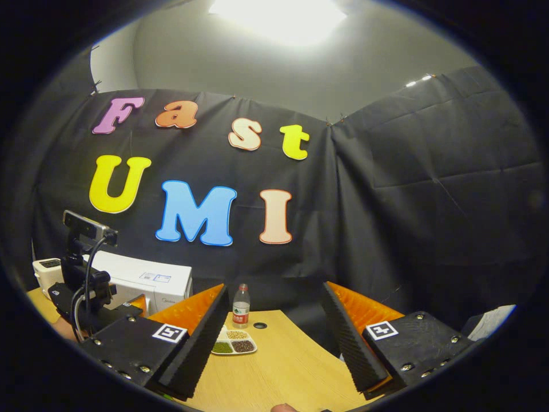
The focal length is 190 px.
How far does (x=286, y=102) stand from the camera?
144.3 cm

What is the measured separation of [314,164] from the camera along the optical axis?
1.011 meters

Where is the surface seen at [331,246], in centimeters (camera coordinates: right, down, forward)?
(30.1, 23.8, 90.3)

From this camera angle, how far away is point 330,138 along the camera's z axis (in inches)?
43.08

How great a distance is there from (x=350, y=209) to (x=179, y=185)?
0.834 m

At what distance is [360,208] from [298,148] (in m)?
0.511

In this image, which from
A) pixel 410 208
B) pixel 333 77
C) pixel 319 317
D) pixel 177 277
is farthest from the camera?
pixel 333 77

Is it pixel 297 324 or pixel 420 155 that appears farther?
pixel 297 324

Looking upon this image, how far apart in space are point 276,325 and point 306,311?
0.234 metres

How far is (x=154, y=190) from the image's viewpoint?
0.681 m

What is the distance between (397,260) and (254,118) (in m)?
1.122

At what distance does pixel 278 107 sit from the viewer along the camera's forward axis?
1049 mm

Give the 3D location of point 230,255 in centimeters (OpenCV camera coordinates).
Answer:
(-19.5, 24.6, 76.1)

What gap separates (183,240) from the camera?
0.696 meters

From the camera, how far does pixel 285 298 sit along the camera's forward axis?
79.4cm

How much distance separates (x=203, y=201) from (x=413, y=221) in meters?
0.902

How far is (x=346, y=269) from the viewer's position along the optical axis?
0.814 metres

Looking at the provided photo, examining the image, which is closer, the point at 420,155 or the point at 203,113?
the point at 420,155

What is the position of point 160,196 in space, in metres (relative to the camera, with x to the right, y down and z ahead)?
(-0.497, -0.049, 0.688)

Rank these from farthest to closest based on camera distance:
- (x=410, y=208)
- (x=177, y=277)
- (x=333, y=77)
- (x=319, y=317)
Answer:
1. (x=333, y=77)
2. (x=319, y=317)
3. (x=410, y=208)
4. (x=177, y=277)

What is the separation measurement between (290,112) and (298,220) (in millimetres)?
806

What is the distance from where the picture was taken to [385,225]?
0.726 metres

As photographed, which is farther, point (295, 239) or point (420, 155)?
point (295, 239)
